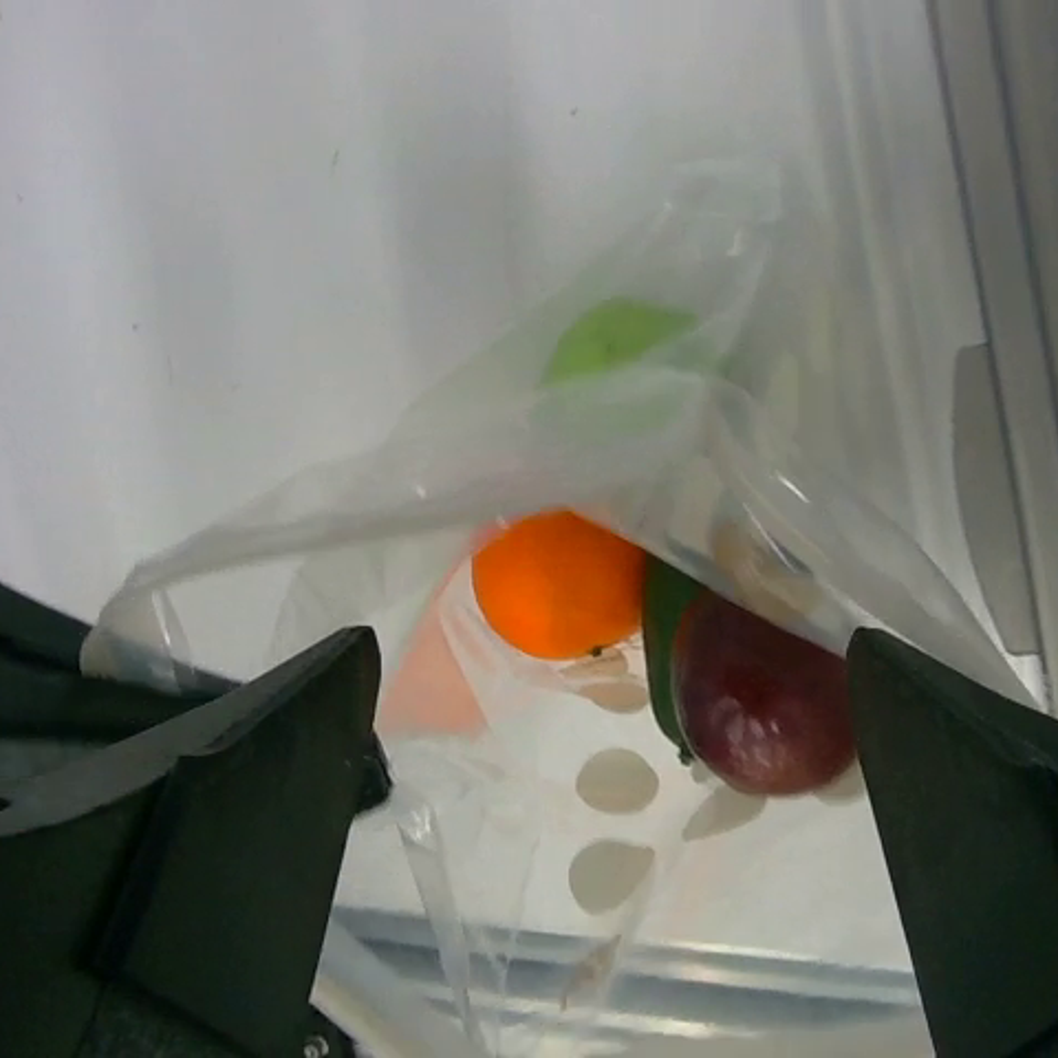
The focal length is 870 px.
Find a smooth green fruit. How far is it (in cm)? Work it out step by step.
Position in the image: (622, 329)
Opposite edges: (546, 367), (667, 307)
Size in pixels = sqrt((667 - 546)**2 + (367 - 307)**2) = 135 px
Actual size ~ 6.0 cm
Distance = focal length * actual size / size in pixels = 870 * 6.0 / 135 = 38.7 cm
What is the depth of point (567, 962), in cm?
44.3
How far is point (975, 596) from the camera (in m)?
0.33
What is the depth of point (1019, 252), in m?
0.31
